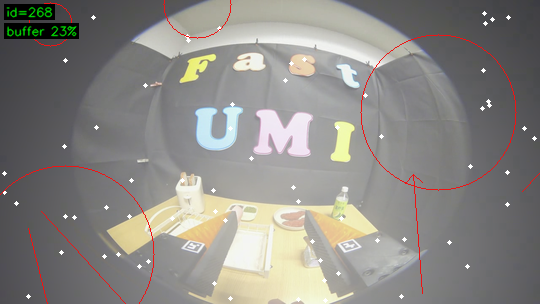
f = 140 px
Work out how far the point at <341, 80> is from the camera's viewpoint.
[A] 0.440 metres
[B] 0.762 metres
B
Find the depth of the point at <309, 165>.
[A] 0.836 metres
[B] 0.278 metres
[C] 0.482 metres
A
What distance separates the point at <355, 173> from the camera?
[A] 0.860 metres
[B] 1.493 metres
A
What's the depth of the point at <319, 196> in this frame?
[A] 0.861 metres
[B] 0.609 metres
A
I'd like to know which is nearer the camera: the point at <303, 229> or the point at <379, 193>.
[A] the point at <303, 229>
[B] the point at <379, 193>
A
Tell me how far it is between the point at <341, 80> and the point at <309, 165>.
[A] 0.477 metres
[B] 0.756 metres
B
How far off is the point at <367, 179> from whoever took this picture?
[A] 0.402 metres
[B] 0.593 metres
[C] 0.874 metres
C
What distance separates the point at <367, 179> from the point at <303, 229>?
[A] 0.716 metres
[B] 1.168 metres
A
